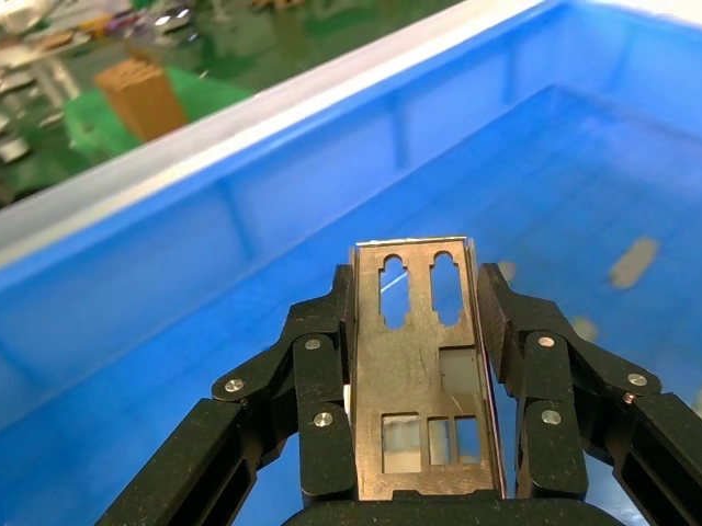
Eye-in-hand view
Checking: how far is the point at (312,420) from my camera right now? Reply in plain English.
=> Roughly 0.092 metres.
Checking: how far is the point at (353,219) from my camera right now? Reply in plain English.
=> Roughly 0.319 metres.
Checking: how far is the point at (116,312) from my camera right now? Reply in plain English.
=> Roughly 0.251 metres.
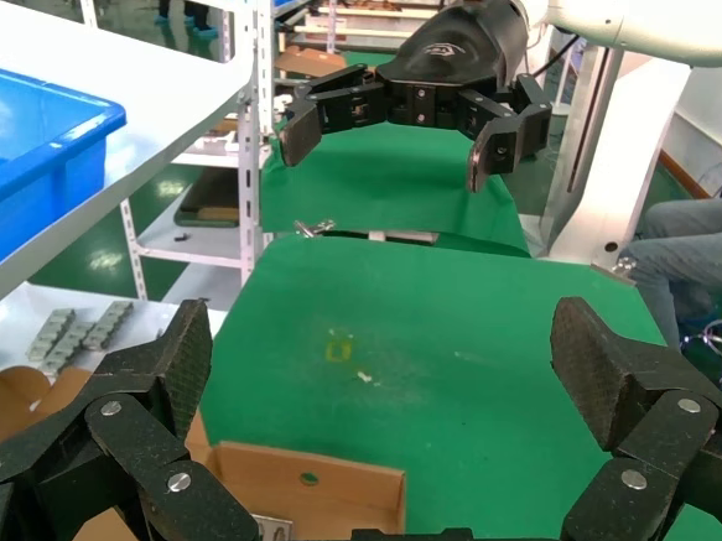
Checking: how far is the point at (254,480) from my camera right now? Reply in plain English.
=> Roughly 0.505 metres.
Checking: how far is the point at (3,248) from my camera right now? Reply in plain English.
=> Roughly 0.322 metres.
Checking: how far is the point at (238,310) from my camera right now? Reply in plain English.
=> Roughly 0.742 metres.
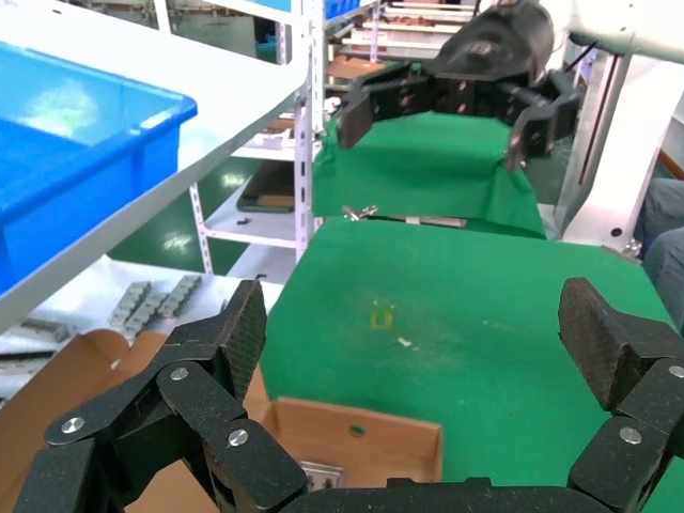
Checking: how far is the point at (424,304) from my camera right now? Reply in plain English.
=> Roughly 0.701 metres.
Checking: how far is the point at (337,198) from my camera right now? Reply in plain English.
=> Roughly 1.413 metres.
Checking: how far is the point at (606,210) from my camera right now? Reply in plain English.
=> Roughly 1.792 metres.
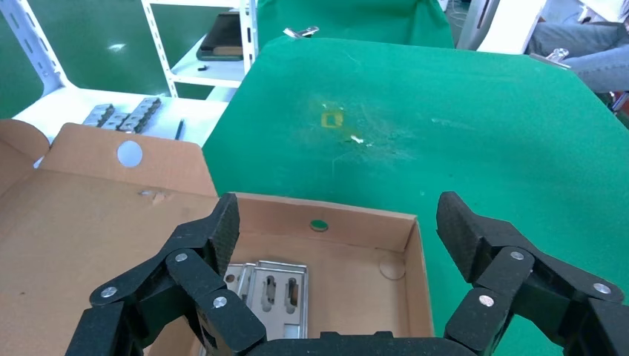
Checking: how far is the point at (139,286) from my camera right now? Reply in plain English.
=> Roughly 0.095 metres.
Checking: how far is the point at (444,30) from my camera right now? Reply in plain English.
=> Roughly 1.054 metres.
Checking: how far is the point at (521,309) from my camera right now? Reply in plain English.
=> Roughly 0.104 metres.
